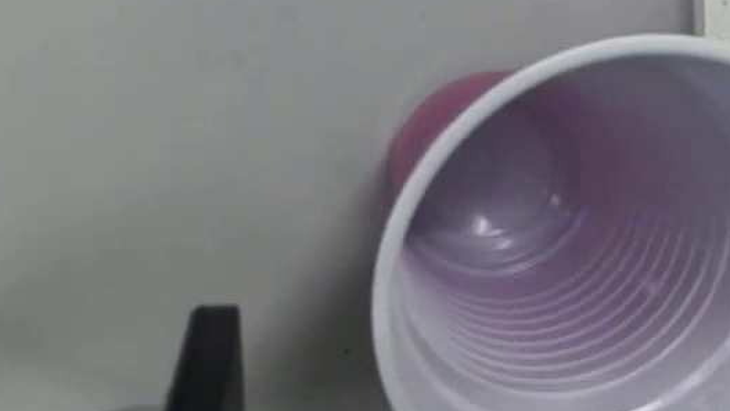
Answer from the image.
Pick the farther one: pixel <553, 226> or pixel <664, 235>.

Pixel <553, 226>

Pick the farther one: pixel <290, 396> or pixel <642, 371>.

Pixel <290, 396>

Depth reading at pixel <90, 65>? Measure in mm. A rough figure will do.

Around 269 mm

Find the depth of pixel <202, 270>. Measure in mm. A rough figure will do.

Around 282 mm

Give me the range from the camera to pixel <599, 256>. Measure in mm. A rough figure will do.

Around 265 mm

Distance of pixel <290, 396> relative to pixel <202, 270>? Measure in mm. A rough figure will do.

Around 45 mm

